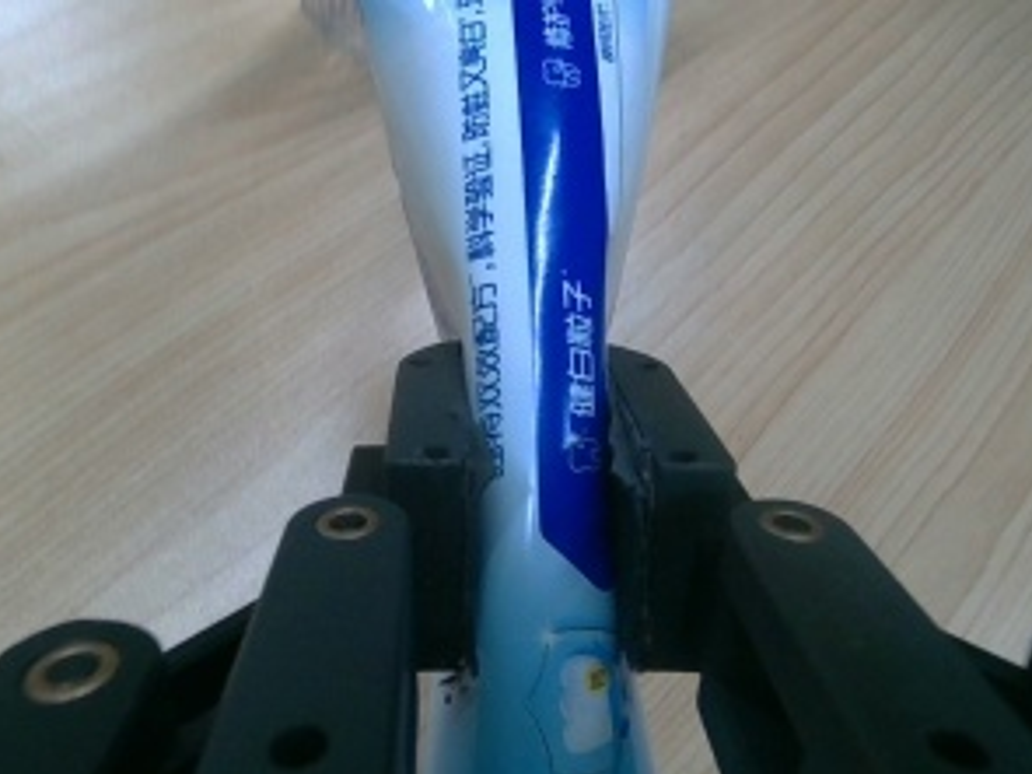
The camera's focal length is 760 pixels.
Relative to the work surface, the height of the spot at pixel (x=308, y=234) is 0.00 m.
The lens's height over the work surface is 0.19 m.
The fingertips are 0.08 m off the work surface.
